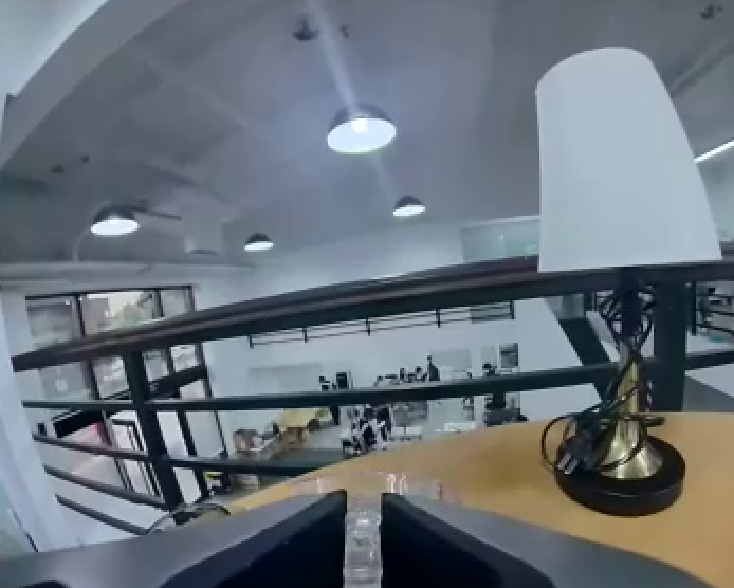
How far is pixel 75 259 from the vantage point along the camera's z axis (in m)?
3.227

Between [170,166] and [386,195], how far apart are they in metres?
3.212

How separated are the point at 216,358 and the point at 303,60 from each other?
17.249 ft

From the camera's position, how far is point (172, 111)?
9.703ft

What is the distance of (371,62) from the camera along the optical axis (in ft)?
9.949

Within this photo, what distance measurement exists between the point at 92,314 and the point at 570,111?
5.748 meters

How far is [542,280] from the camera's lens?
1.723ft

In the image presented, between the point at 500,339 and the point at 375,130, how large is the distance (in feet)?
12.858

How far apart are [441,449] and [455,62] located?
13.174 ft

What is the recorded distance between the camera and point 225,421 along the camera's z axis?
5.521m

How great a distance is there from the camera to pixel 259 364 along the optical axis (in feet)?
19.581

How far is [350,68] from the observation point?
3.085 metres

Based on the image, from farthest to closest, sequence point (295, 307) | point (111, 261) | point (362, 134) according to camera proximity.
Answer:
point (111, 261), point (362, 134), point (295, 307)

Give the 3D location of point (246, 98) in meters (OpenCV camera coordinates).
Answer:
(-1.282, -2.146, 3.169)

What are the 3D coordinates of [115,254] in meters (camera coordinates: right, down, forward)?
(-3.469, -0.646, 3.825)

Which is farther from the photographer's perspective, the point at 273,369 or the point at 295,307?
the point at 273,369

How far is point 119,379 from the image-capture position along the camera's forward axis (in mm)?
4148

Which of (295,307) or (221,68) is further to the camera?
(221,68)

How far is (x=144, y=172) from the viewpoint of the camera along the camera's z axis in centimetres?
374.6

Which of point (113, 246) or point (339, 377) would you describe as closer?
point (113, 246)

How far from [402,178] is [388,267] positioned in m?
1.486

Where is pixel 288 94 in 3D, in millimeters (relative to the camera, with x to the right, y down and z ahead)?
(-842, -2206, 3263)

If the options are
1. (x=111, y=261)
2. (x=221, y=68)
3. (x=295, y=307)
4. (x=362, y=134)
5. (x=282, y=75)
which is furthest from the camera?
(x=111, y=261)
